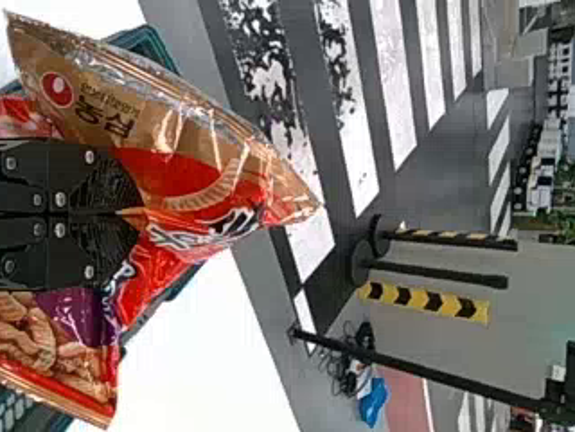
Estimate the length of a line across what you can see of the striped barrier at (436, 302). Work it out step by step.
Real span ≈ 76.8 cm
Edges: (362, 288), (487, 313)
Span in the image = √((487 − 362)² + (313 − 288)²) = 127 px
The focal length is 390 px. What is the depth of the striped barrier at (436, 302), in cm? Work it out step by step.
Distance from the camera = focal length × real span ÷ span in the image = 390 × 76.8 ÷ 127 = 235.8 cm
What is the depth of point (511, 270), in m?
2.509
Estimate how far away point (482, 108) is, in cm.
546.1
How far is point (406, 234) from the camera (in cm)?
280.8
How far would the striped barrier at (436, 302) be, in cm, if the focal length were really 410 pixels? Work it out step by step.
Distance from the camera = focal length × real span ÷ span in the image = 410 × 76.8 ÷ 127 = 247.9 cm
